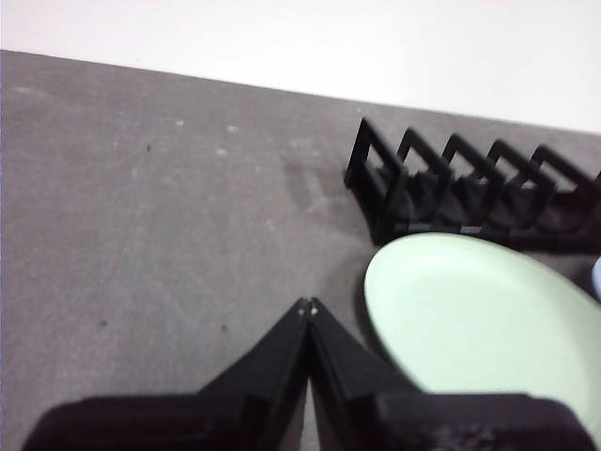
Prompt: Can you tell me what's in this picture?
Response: A pale green plate and a black slotted rack sit on a speckled dark grey surface, with black gripper fingers in the foreground.

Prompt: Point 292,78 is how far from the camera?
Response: Around 71.8 cm.

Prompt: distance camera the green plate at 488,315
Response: Around 34.3 cm.

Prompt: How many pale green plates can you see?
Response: Just one

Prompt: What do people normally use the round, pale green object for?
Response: Serving or holding food

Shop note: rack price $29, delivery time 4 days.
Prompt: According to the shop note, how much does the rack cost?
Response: $29

